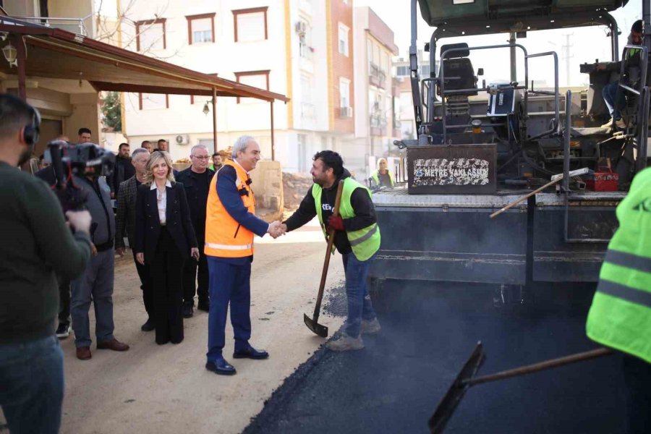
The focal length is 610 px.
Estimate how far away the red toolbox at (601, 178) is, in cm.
521.1
